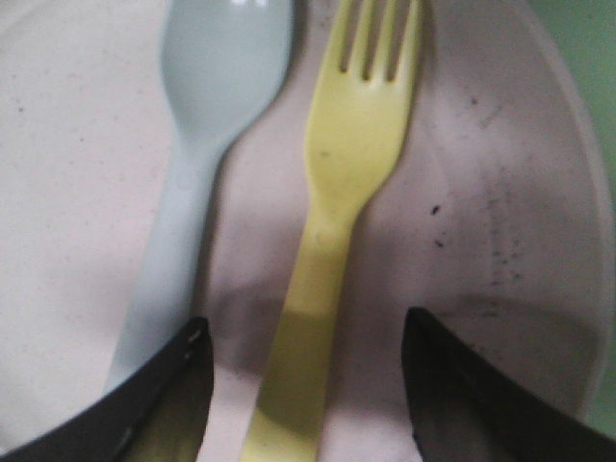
Which one is farther, camera-wise: the point at [26, 419] or the point at [521, 107]? -> The point at [26, 419], by depth.
Could you estimate how far the point at [182, 114] is from the camera? -> 120 mm from the camera.
depth of the point at [68, 111] -> The camera is 125 mm from the point at [68, 111].
ok so the point at [452, 409] and the point at [49, 232], which one is further away from the camera in this shot -> The point at [49, 232] is further.
Taking 54 mm as the threshold, is the point at [330, 199] beyond it from the camera? -> Yes.
